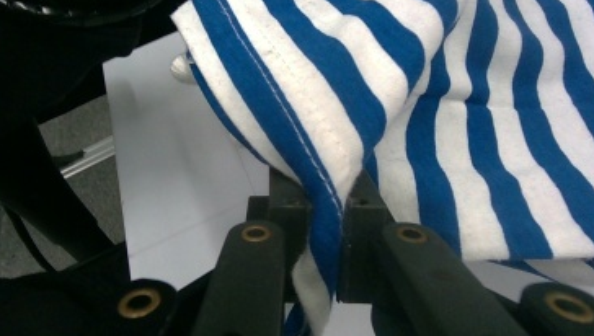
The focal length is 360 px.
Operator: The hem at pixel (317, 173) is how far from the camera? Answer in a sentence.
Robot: The distance from the camera to the hem at pixel (317, 173) is 8.3 centimeters.
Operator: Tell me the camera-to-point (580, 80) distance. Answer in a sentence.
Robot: The depth of point (580, 80) is 16.7 centimeters.
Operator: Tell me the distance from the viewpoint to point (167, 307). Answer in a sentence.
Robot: Point (167, 307) appears at a camera distance of 5.3 centimeters.
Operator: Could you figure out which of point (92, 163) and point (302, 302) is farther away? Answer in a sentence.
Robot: Between point (302, 302) and point (92, 163), the one that lies farther from the camera is point (92, 163).
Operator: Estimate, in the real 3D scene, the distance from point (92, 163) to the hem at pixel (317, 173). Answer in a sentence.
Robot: distance from point (92, 163) to the hem at pixel (317, 173) is roughly 139.1 centimeters
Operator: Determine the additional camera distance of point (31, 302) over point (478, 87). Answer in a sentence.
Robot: Point (31, 302) is farther from the camera than point (478, 87) by 10.8 centimeters.
